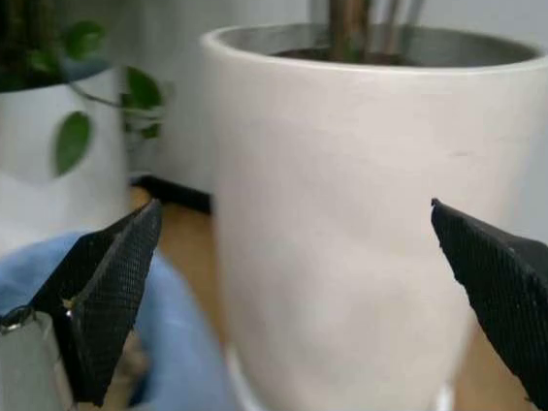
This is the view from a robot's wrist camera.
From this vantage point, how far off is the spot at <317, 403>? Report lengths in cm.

I'd say 38.5cm.

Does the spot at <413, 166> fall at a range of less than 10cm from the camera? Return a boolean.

False

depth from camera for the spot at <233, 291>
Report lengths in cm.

Its depth is about 41.9cm.

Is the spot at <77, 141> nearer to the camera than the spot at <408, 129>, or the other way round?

It looks like the spot at <408, 129> is nearer.

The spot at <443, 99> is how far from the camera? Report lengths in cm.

Roughly 24.6cm from the viewpoint.

